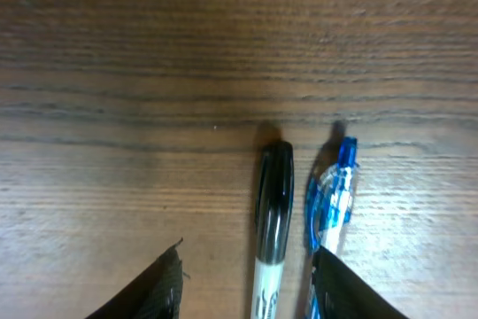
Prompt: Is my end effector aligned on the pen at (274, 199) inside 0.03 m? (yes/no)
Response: yes

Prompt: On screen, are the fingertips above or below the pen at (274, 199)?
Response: below

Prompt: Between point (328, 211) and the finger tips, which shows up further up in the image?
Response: point (328, 211)

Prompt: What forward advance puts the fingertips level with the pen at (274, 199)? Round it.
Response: 0.02 m

